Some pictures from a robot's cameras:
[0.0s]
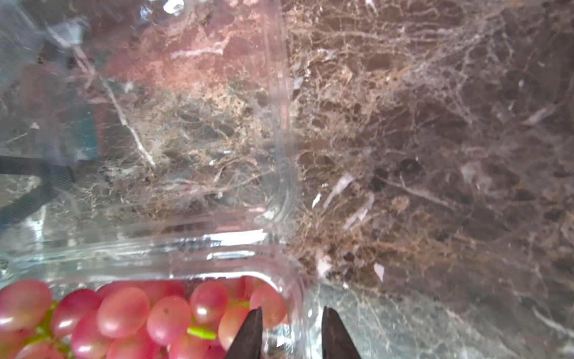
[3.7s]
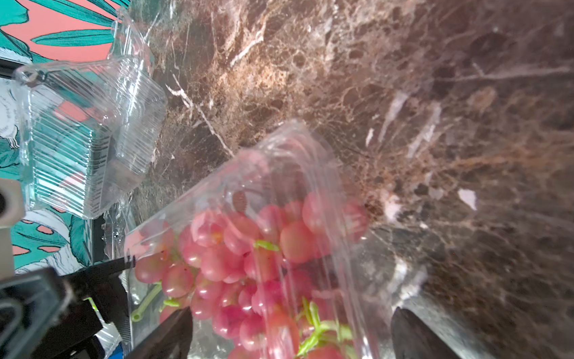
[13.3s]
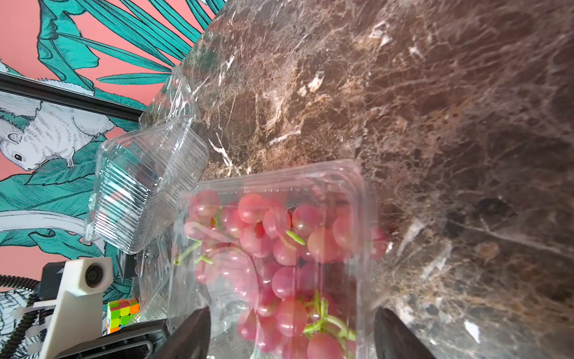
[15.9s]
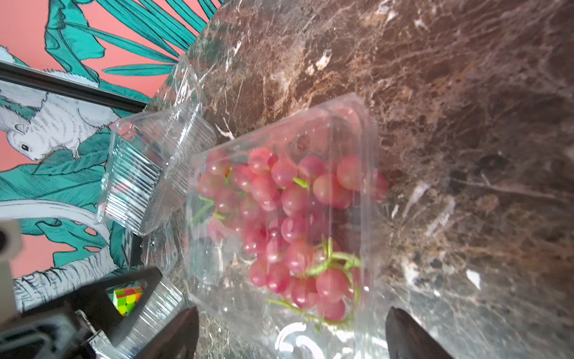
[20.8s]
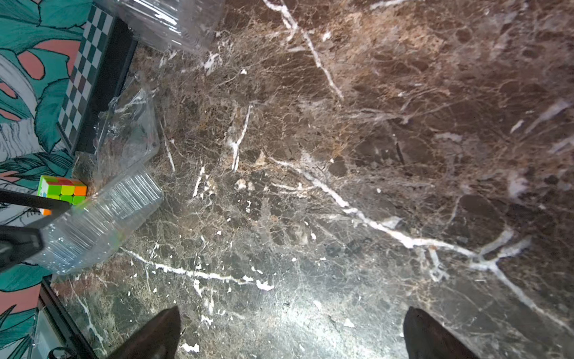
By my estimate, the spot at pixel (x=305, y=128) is 220 mm from the camera.
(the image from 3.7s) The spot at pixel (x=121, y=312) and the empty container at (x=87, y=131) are 155 mm apart.
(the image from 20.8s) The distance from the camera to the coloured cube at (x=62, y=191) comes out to 430 mm.
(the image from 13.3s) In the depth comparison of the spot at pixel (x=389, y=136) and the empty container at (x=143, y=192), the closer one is the spot at pixel (x=389, y=136).
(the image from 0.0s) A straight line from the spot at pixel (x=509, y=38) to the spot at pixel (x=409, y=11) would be 50 mm long.
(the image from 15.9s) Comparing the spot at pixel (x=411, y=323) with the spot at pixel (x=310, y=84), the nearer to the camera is the spot at pixel (x=411, y=323).
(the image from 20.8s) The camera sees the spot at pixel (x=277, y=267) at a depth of 219 mm.
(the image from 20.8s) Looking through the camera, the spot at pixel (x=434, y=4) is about 175 mm away.
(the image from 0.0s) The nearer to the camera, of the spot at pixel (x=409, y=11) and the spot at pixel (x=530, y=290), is the spot at pixel (x=530, y=290).
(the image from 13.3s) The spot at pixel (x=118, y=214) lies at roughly 262 mm from the camera.
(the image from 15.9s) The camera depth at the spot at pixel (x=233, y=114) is 304 mm.
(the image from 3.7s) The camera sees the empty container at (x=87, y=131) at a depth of 217 mm.
